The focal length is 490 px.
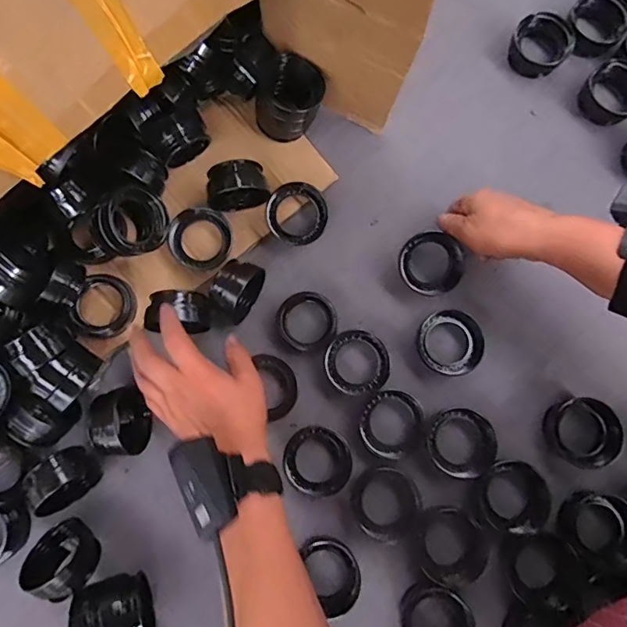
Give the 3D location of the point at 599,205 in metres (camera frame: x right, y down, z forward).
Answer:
(0.345, -0.132, 0.593)

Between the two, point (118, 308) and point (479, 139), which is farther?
point (479, 139)

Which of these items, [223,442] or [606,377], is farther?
[606,377]

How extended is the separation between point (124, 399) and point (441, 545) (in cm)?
35.3

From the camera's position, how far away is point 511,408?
546mm

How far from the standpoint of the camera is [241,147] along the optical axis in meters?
0.566

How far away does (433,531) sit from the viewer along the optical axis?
511 millimetres

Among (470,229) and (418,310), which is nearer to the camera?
(470,229)

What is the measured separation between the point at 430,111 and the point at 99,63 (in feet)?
1.282

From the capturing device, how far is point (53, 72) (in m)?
0.354

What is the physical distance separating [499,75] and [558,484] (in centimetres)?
49.3

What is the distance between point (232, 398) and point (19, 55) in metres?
0.307

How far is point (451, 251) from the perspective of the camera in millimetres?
532

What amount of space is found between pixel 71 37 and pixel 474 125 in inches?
18.23

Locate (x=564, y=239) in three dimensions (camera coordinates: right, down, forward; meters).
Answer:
(0.218, -0.065, 0.427)

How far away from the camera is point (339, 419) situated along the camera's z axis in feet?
1.754

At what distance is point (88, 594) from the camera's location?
458mm

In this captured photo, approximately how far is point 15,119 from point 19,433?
288 mm

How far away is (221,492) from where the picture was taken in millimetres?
366

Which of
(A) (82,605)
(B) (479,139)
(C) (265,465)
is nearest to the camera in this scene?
(C) (265,465)

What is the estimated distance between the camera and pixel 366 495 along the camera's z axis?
1.697 feet

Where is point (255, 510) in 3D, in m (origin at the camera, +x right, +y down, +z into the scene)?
(-0.045, 0.149, 0.380)

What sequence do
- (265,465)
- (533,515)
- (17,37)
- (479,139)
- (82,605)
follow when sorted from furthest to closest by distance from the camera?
(479,139) > (533,515) > (82,605) > (265,465) > (17,37)
